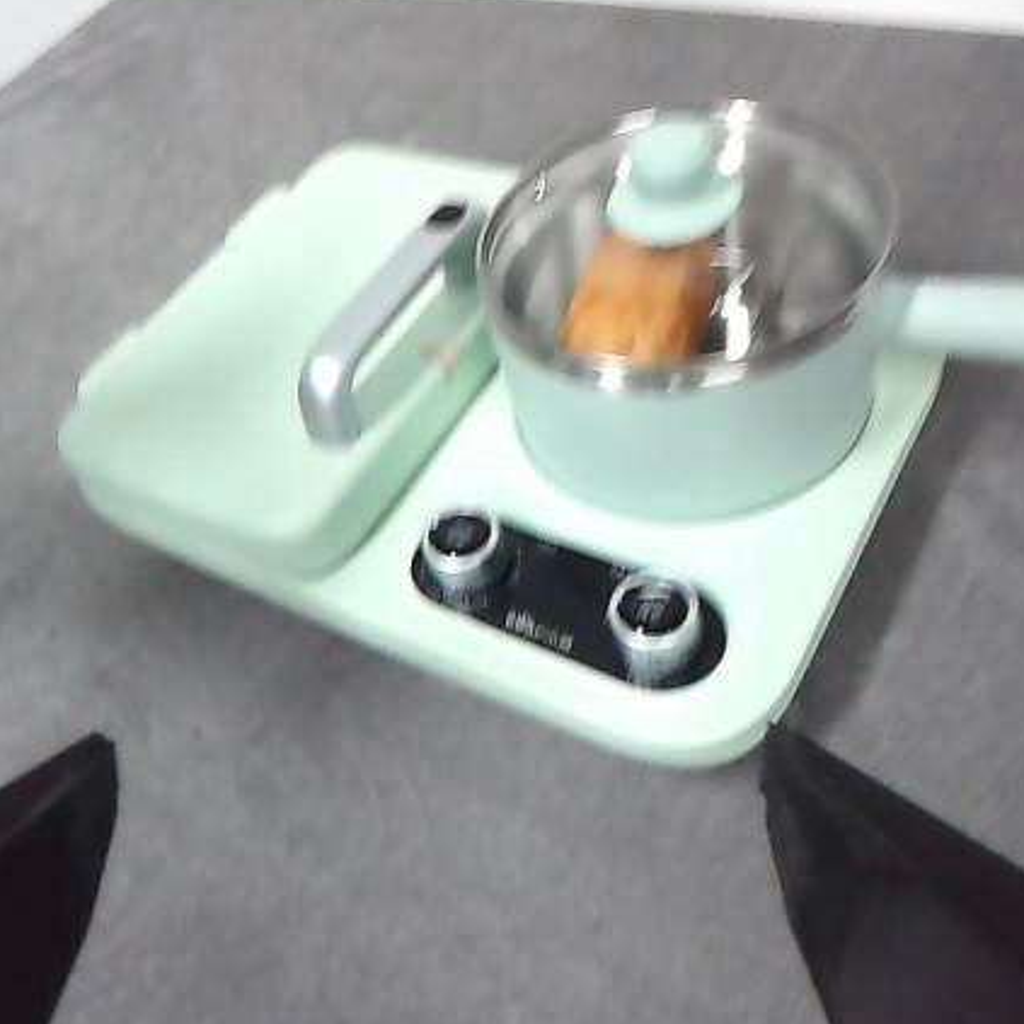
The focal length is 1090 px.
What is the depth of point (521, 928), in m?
0.415
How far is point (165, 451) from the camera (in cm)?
49.4
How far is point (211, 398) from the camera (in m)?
0.509
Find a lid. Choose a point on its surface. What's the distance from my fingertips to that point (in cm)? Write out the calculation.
Where the fingertips would meet: pixel (447, 766), depth ~ 12.3 cm
Lid: pixel (797, 204), depth ~ 45.1 cm
Ahead = object depth - fingertip depth = 45.1 - 12.3 = 32.8 cm
Right of the fingertips ~ 14.7 cm
Down from the fingertips ~ -15.3 cm
Distance = sqrt(ahead**2 + right**2 + down**2) = sqrt(32.8**2 + 14.7**2 + (-15.3)**2) = 39.1 cm
